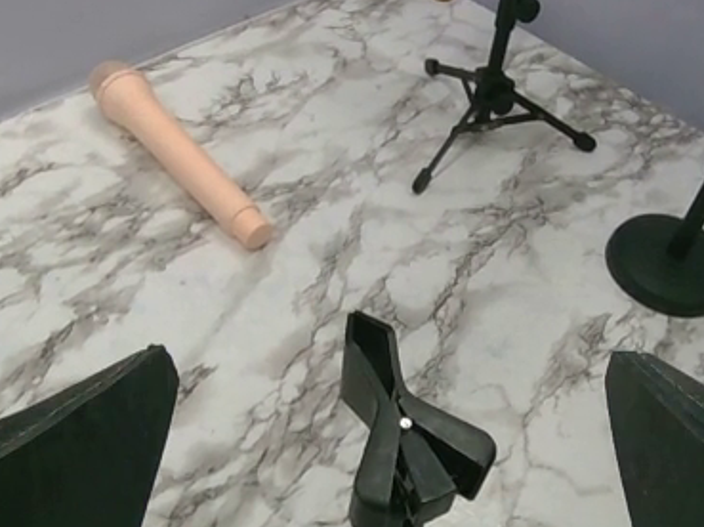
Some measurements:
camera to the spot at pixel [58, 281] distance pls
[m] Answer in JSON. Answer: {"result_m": 0.571}
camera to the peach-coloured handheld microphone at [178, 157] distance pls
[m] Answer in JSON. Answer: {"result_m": 0.629}
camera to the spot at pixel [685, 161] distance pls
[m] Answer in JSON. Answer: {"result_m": 0.726}
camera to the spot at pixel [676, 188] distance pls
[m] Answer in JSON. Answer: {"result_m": 0.697}
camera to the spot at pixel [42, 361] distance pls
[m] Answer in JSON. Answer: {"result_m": 0.524}
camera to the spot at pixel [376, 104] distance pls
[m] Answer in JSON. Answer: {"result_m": 0.748}
